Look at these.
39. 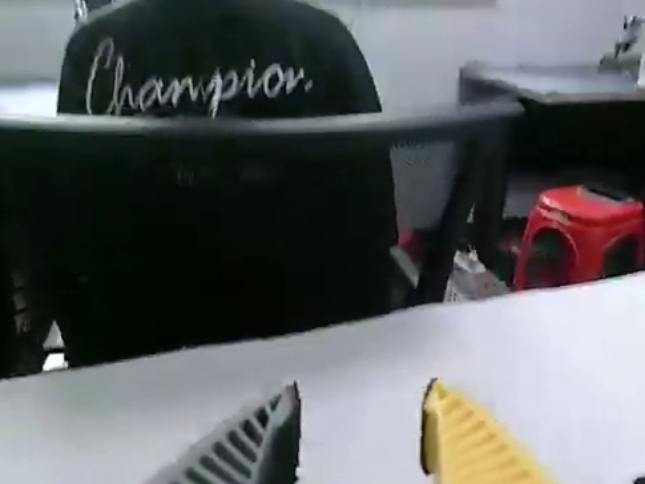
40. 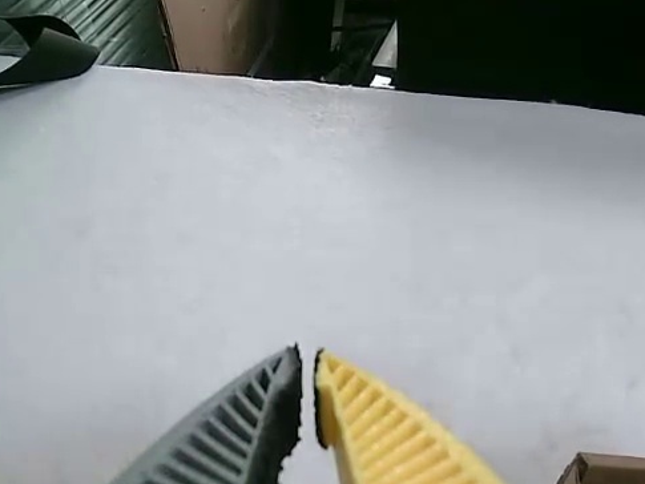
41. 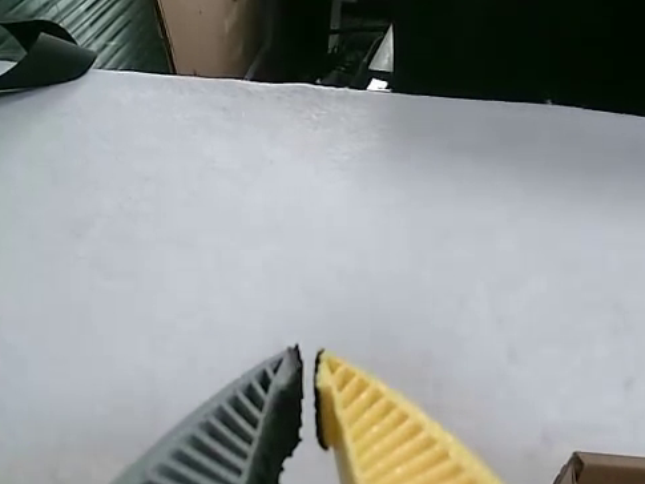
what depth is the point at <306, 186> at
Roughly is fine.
1 foot.
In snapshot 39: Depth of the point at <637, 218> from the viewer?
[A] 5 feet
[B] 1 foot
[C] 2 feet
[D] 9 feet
A
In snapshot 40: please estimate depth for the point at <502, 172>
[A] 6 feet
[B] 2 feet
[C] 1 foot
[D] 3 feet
C
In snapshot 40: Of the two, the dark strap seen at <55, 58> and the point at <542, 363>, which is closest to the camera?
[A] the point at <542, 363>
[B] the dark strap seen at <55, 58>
A
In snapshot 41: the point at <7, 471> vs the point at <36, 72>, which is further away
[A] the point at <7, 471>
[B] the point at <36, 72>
B
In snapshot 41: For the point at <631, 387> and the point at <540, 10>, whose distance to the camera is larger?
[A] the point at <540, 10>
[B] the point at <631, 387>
A
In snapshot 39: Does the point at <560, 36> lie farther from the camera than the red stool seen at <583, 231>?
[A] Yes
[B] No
A
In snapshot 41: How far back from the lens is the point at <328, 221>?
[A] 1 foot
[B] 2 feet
A
